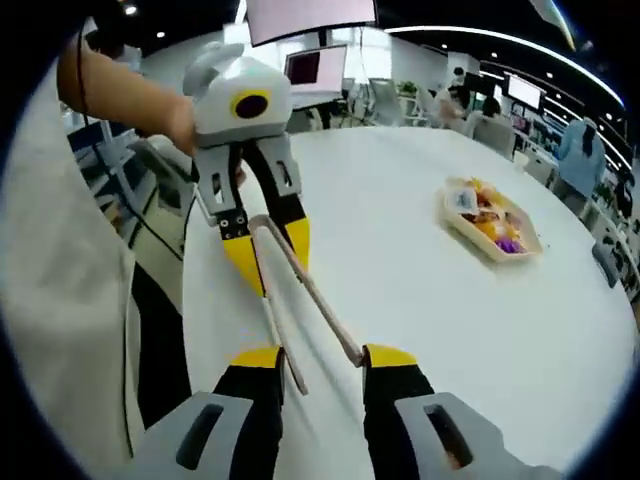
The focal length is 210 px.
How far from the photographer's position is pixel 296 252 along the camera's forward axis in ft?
0.527

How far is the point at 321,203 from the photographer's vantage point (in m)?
0.321

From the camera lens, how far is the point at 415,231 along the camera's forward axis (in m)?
0.273

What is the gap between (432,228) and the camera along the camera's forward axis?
0.911 feet

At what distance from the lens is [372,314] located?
19.0 centimetres

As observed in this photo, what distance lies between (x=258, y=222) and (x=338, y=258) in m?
0.103

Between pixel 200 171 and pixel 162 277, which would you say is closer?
pixel 200 171

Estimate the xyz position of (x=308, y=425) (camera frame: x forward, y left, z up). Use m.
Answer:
(0.119, 0.012, -0.136)

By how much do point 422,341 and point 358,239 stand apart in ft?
0.474

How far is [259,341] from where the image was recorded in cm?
17.1

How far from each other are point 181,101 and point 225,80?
145 mm

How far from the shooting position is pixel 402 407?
52 mm

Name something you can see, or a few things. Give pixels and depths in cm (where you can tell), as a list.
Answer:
- tray [512,250]
- table [400,200]: 32.9 cm

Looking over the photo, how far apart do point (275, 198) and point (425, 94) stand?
3.226m

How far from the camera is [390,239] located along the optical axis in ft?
0.860

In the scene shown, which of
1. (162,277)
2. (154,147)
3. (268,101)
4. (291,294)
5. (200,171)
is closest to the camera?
(268,101)

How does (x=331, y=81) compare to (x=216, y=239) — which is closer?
(x=216, y=239)

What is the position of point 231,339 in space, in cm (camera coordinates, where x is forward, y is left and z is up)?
(17.0, 8.6, -8.5)
